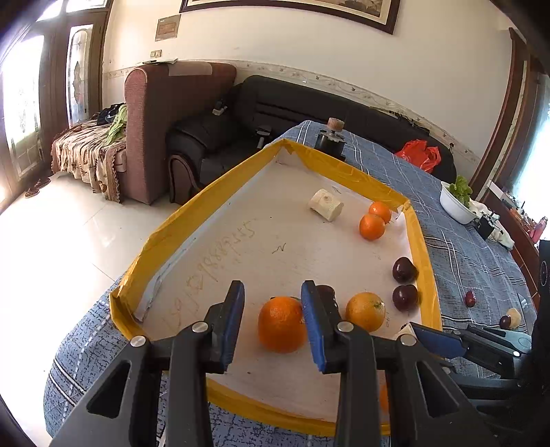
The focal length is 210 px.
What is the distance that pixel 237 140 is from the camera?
1353 millimetres

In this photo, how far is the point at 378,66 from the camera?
3.659ft

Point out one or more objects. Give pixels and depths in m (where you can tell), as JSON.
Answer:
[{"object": "orange", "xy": [282, 324], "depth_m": 0.113}, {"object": "plum", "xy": [327, 292]}]

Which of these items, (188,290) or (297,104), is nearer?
(188,290)

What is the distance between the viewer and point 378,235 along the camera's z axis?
9.30 inches

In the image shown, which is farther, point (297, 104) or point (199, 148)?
point (297, 104)

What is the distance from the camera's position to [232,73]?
1.354m

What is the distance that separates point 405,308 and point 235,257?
170mm

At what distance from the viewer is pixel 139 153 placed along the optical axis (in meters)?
0.989

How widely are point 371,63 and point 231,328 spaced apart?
6.148 ft

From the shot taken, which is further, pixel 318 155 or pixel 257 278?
pixel 318 155

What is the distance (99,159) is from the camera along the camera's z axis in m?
1.036

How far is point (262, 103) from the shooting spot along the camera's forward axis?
136.0 cm

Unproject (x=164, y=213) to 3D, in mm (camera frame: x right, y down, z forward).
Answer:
(-718, -123, 1251)

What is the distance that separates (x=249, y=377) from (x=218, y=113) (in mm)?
1565

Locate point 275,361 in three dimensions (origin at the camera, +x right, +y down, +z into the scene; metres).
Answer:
(0.001, 0.087, 0.123)

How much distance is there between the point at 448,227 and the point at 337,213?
32.8 centimetres

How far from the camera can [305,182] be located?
0.984ft
